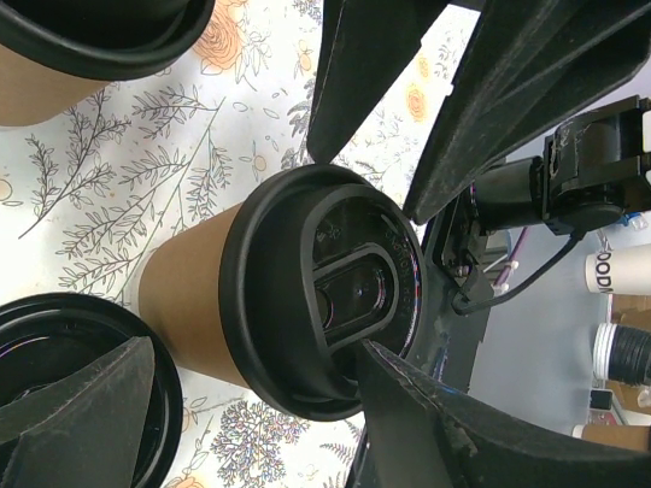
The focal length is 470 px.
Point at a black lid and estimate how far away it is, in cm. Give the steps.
Pixel: (323, 265)
Edge pixels: (306, 417), (333, 167)
Apparent size = sqrt((333 - 306)**2 + (417 - 167)**2) = 251 px
Real size ~ 8.4 cm
Depth = focal length * real size / apparent size = 470 * 8.4 / 251 = 15.7 cm
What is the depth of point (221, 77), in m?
0.26
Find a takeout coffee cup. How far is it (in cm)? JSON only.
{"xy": [1, 63], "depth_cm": 12.5}
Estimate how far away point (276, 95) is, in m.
0.29
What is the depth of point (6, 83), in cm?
13.8
